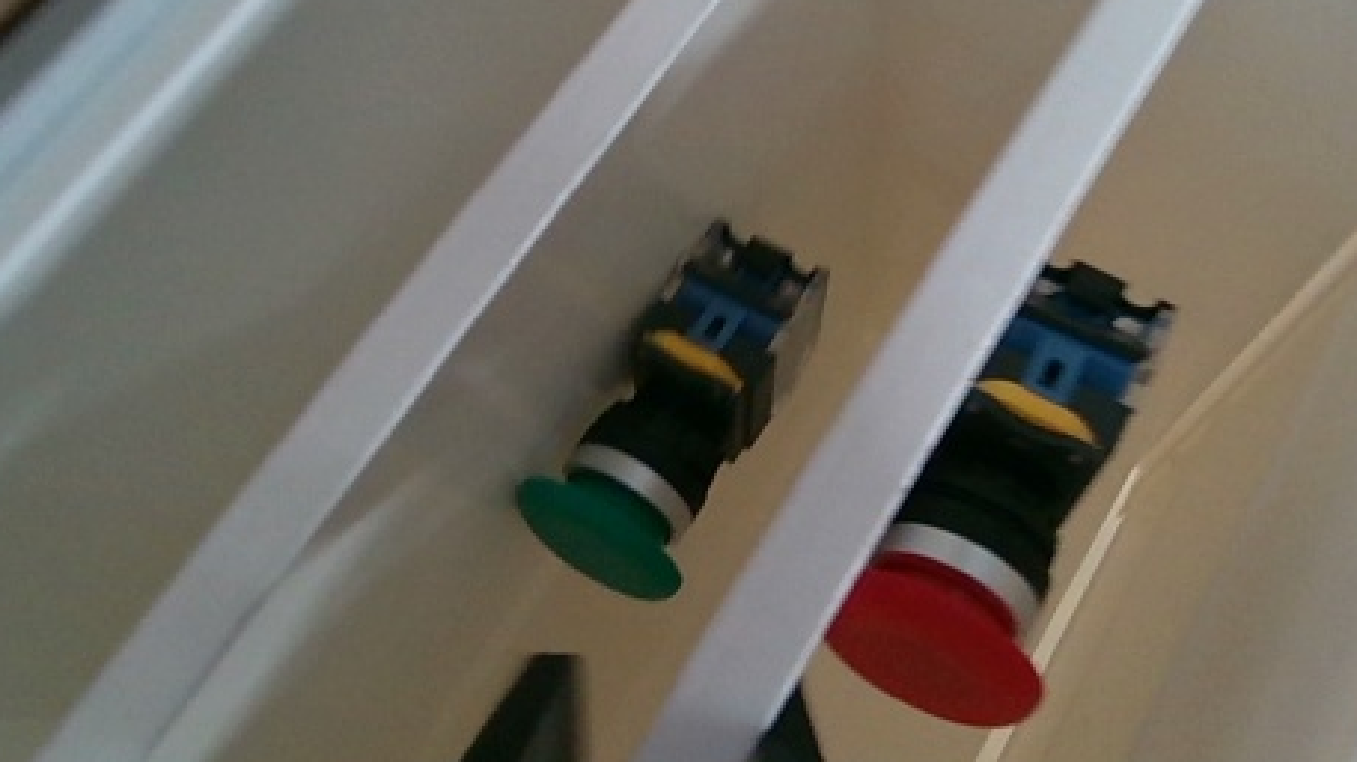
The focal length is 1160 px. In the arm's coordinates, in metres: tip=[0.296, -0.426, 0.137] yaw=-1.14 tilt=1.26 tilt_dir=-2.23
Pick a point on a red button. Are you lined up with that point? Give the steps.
Red button: at (977, 555)
Where the gripper would land, going straight down: (381, 519)
Offset right in the image ≈ 0.051 m
Offset up in the image ≈ -0.018 m
Image right, in the arm's axes = (cos(yaw), sin(yaw)) = (cos(-1.14), sin(-1.14)) = (0.418, -0.909)
Image up, in the arm's axes = (-sin(yaw), cos(yaw)) = (0.909, 0.418)
Move = offset right * image right + offset up * image up = 0.051 * (0.418, -0.909) + (-0.018) * (0.909, 0.418) = (0.005, -0.054) m
Target = tip + move = (0.296, -0.426) + (0.005, -0.054) = (0.301, -0.480) m
Length of the move = sqrt(0.005^2 + (-0.054)^2) = 0.054 m
Lined up (within 0.02 m)? 0.054 >= 0.02, so no
